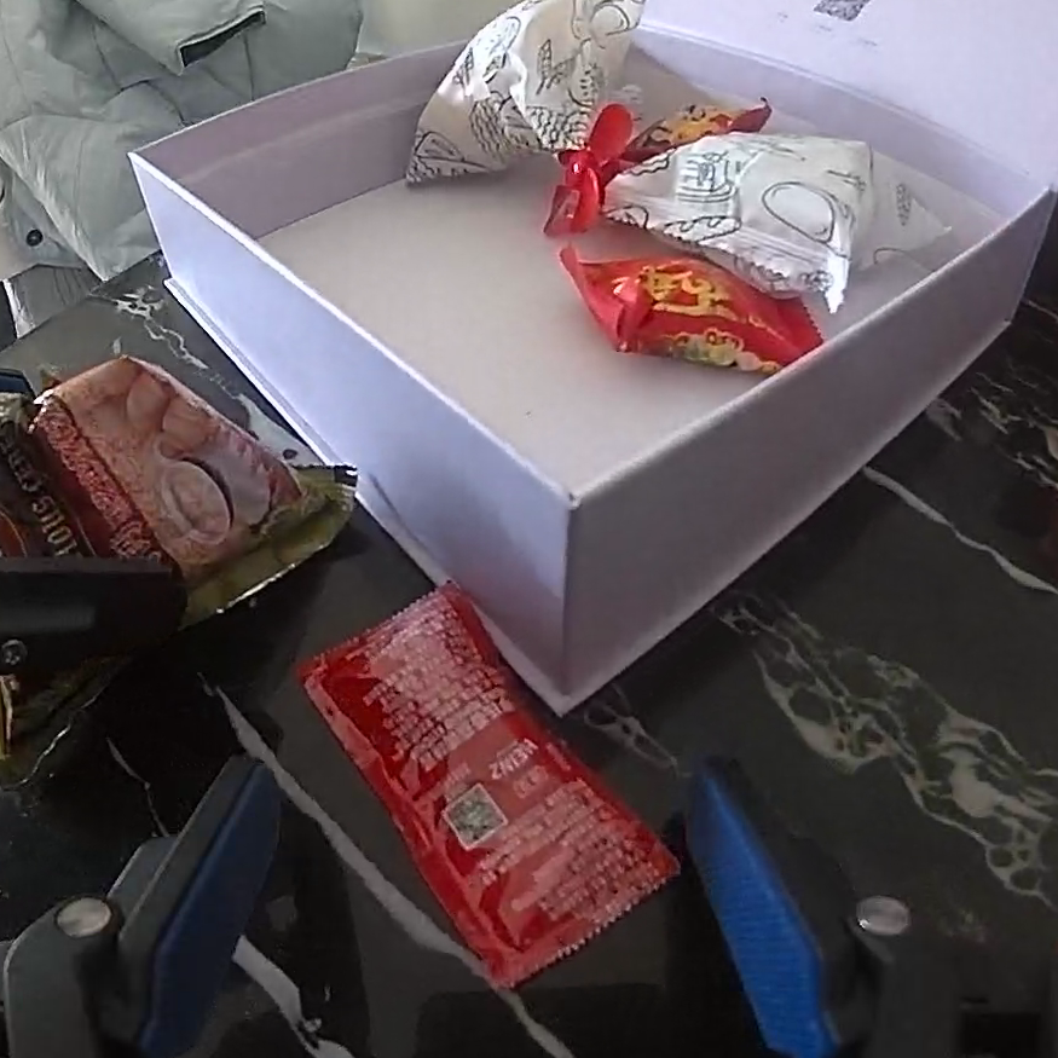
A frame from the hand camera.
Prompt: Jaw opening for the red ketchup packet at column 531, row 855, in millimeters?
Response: About 33 mm.

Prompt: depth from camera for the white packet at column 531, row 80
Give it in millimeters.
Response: About 202 mm.

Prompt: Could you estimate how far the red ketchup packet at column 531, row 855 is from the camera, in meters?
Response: About 0.12 m.

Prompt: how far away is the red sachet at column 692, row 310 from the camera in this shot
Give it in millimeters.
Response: About 175 mm.

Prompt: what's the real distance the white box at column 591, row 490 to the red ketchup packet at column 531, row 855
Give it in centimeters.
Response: About 6 cm.

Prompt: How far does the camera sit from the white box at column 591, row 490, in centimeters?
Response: About 10 cm.

